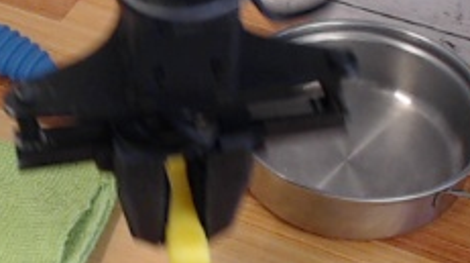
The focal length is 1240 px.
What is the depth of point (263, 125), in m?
0.378
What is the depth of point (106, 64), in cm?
36.6
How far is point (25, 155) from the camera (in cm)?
37.1
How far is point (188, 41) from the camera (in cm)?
33.7
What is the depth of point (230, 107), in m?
0.370
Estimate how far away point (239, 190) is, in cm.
38.6
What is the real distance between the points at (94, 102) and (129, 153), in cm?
1.9
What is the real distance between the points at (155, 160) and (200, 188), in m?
0.045
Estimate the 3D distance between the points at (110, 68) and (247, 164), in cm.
5.1
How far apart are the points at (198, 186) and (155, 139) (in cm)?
4.7
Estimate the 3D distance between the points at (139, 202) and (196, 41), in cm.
6.6
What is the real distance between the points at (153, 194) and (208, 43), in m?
0.061
